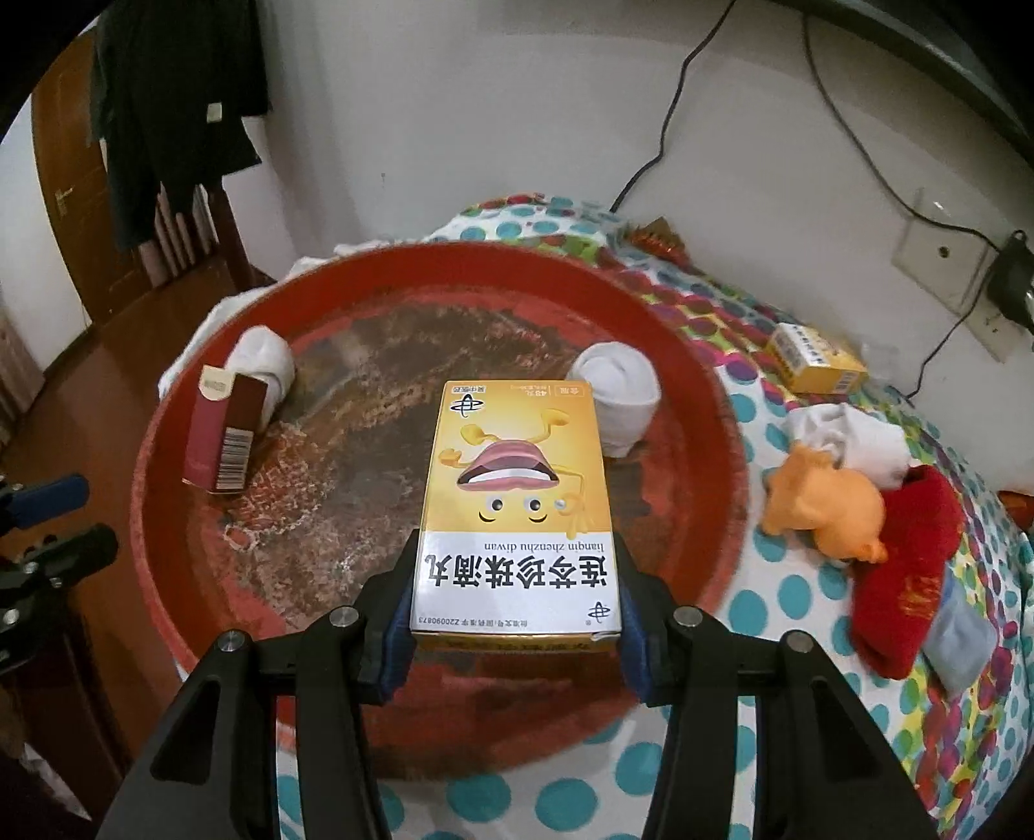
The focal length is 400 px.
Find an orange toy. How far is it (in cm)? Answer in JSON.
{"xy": [821, 511], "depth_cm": 14.9}
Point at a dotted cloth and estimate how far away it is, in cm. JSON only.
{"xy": [763, 601], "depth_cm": 15.5}
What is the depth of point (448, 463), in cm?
11.4
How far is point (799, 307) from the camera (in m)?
0.308
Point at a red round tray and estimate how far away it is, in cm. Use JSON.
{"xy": [698, 414], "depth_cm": 20.0}
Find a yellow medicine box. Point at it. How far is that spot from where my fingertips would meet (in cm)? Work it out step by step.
Where the fingertips would meet: pixel (519, 548), depth ≈ 12.9 cm
Yellow medicine box: pixel (517, 504), depth ≈ 10.5 cm
Forward = object depth - fingertip depth = 10.5 - 12.9 = -2.4 cm
Right of the fingertips ≈ -0.1 cm
Down from the fingertips ≈ -1.9 cm
Total distance = √(forward² + right² + down²) = √((-2.4)² + (-0.1)² + (-1.9)²) = 3.1 cm
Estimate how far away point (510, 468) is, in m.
0.113
